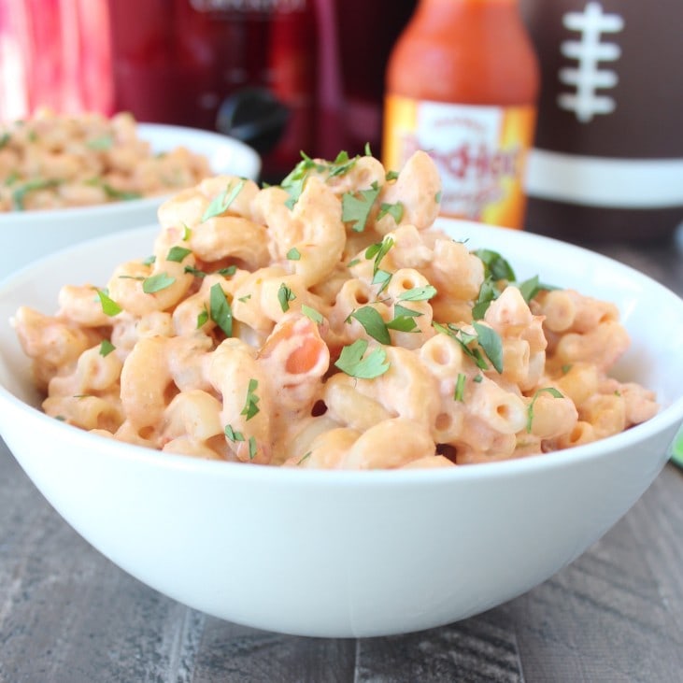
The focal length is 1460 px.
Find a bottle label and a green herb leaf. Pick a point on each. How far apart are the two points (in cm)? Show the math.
Bottle label: pixel (466, 153), depth ≈ 56.8 cm
Green herb leaf: pixel (362, 362), depth ≈ 31.3 cm
Gap across the image ≈ 9.0 cm
Depth gap = 56.8 − 31.3 = 25.5 cm
Distance = √(gap across the image² + depth gap²) = √(9.0² + 25.5²) = 27.0 cm
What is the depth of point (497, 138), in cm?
56.5
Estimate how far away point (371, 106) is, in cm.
67.6
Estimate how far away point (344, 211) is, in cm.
34.3
